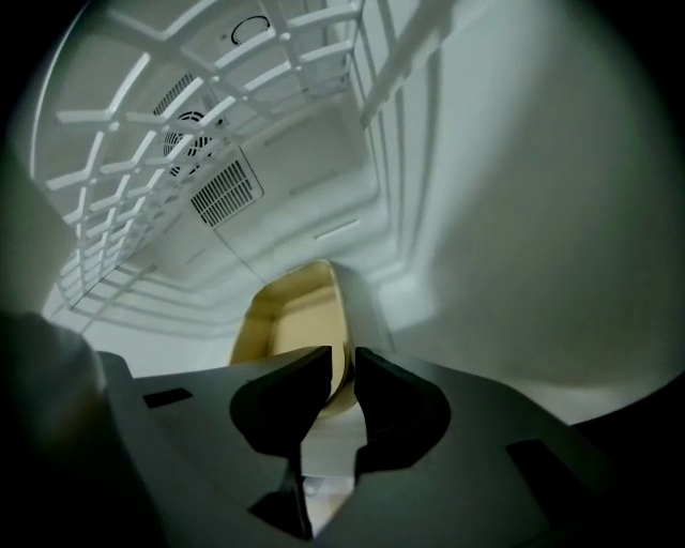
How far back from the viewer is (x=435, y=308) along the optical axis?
147 mm

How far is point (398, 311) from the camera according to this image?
175 millimetres

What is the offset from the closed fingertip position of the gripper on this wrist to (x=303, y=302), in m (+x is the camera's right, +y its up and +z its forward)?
(-0.045, 0.012, 0.097)

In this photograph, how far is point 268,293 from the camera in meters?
0.202

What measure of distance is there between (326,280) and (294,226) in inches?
3.11

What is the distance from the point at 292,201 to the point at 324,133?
81mm

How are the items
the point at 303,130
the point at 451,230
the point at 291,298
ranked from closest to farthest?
the point at 451,230
the point at 303,130
the point at 291,298

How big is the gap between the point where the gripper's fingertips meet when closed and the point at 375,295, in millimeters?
108

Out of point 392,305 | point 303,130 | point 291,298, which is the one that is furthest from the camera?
point 291,298

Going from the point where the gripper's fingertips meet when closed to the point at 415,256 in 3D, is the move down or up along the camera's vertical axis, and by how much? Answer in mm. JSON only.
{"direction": "up", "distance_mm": 67}

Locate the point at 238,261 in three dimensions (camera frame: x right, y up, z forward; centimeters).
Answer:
(-15.2, 1.3, 20.9)

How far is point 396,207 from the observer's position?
143 mm

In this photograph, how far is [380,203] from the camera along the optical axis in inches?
6.79

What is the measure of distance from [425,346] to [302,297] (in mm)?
157

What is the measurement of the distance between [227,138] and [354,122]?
135 millimetres

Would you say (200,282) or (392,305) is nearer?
(392,305)

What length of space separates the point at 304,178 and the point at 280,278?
0.420ft

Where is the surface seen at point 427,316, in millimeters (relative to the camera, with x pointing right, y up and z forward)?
(86, -47, 152)

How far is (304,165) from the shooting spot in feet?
0.493

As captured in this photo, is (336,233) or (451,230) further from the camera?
(336,233)

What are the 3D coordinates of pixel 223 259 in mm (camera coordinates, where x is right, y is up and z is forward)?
(-176, 16, 205)

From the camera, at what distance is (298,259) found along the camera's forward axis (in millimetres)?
212

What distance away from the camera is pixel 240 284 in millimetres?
228

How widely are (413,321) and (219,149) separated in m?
0.282

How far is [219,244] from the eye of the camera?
7.57 inches

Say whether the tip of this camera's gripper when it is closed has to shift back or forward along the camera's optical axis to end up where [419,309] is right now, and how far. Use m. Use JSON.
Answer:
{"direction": "forward", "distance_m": 0.056}

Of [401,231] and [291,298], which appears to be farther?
[291,298]
